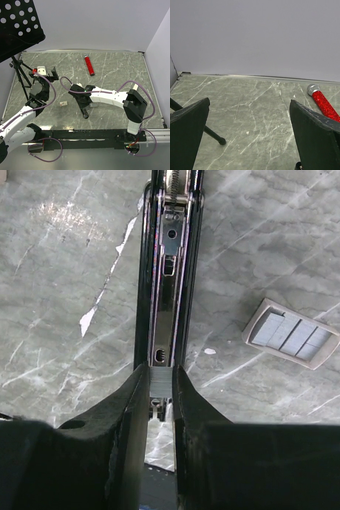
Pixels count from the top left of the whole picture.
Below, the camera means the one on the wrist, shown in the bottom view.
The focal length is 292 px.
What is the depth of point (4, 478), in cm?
3.0
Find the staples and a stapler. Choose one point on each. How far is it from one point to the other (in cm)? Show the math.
Staples: pixel (159, 377), depth ≈ 15.4 cm
Stapler: pixel (169, 284), depth ≈ 14.8 cm
Gap in the image plane ≈ 4.8 cm
Depth gap = 15.4 - 14.8 = 0.6 cm
Distance = sqrt(gap in the image plane^2 + depth gap^2) = sqrt(4.8^2 + 0.6^2) = 4.8 cm
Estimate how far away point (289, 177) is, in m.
0.152
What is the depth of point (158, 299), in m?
0.151
